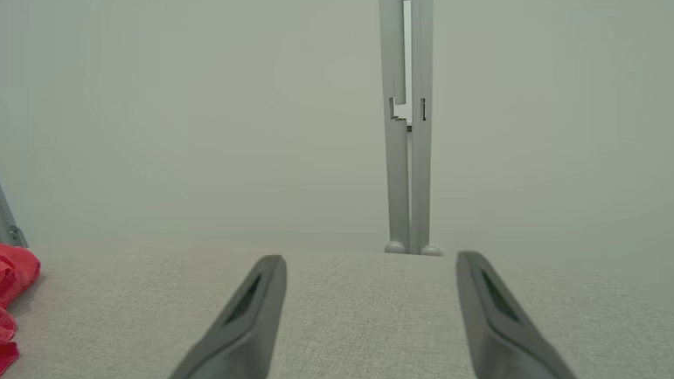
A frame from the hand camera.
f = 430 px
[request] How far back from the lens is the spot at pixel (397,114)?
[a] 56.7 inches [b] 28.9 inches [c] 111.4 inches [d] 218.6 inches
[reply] [b]
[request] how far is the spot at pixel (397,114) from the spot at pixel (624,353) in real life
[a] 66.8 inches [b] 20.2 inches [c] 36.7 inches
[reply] [b]
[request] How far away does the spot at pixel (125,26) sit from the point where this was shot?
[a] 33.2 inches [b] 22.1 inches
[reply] [a]
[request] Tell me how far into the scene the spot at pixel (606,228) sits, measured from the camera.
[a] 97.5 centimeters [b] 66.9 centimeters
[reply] [b]
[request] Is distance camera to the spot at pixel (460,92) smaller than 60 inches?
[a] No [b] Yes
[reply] [b]
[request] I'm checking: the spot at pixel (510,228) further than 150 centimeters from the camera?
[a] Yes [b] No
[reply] [b]
